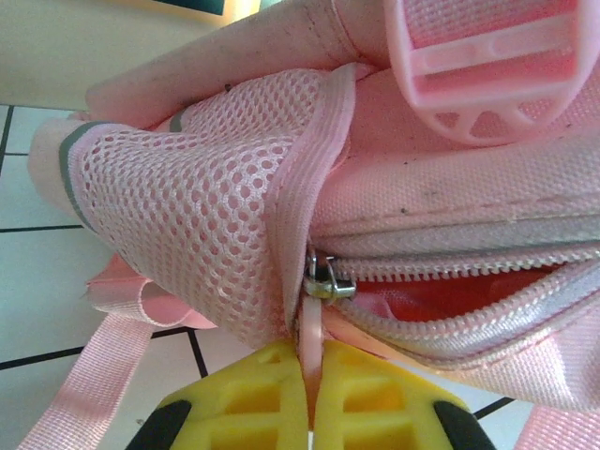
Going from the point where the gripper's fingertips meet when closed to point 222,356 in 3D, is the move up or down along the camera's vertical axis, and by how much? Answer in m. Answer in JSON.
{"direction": "down", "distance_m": 0.035}

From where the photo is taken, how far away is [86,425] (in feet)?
0.49

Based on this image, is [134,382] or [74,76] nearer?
[134,382]

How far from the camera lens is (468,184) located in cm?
6.8

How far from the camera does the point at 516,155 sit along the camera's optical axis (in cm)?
6.7

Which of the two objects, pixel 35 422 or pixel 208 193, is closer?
pixel 208 193

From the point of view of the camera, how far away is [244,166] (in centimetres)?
8.1

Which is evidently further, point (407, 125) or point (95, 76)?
point (95, 76)

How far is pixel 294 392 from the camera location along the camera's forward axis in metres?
0.07

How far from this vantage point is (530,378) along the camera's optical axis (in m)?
0.07

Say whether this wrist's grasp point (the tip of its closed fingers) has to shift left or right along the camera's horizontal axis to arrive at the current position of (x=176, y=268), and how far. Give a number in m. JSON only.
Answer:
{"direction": "left", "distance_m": 0.031}

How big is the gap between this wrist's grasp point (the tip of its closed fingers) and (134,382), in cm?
11.9

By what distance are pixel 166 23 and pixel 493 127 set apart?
43.3cm

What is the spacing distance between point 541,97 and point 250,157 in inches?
2.21

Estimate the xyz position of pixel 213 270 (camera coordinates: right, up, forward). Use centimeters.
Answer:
(-2.0, -1.0, 8.5)

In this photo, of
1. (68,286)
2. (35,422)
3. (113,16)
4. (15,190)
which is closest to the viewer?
(35,422)

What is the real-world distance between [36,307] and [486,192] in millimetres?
217

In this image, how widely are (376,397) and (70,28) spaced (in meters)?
0.45

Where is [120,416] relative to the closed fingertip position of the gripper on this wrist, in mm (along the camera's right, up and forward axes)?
(-79, -48, 66)

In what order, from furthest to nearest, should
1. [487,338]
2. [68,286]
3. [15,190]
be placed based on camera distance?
[15,190]
[68,286]
[487,338]

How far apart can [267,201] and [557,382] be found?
2.69 inches

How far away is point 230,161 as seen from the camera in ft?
0.27

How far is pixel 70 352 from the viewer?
6.96 inches

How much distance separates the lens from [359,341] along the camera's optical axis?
0.08 meters

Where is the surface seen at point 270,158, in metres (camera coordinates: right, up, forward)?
(-0.006, 0.015, 0.082)

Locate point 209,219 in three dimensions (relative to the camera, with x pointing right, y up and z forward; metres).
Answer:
(-0.019, 0.002, 0.081)

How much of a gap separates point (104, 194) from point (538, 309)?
0.10m
